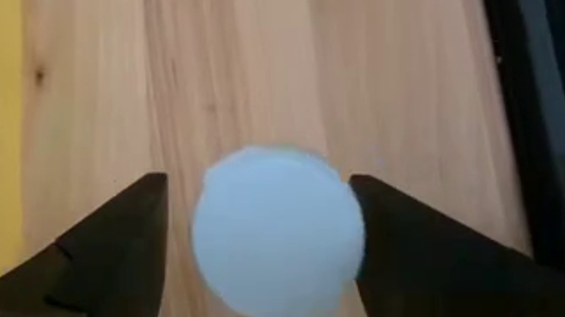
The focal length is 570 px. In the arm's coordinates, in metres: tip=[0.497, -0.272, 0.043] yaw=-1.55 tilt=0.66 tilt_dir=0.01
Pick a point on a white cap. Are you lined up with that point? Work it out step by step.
White cap: at (276, 218)
Where the gripper would land if lowered vertically: (257, 210)
Gap right in the image ≈ 0.002 m
Gap up in the image ≈ -0.004 m
Image right, in the arm's axes = (cos(yaw), sin(yaw)) = (cos(-1.55), sin(-1.55)) = (0.021, -1.000)
Image up, in the arm's axes = (-sin(yaw), cos(yaw)) = (1.000, 0.021)
Move = gap right × image right + gap up × image up = 0.002 × (0.021, -1.000) + (-0.004) × (1.000, 0.021) = (-0.004, -0.002) m
New position = tip + move = (0.497, -0.272) + (-0.004, -0.002) = (0.493, -0.274) m
Distance to move = √((-0.004)² + (-0.002)²) = 0.004 m
Lined up (within 0.02 m)? 0.004 < 0.02, so yes
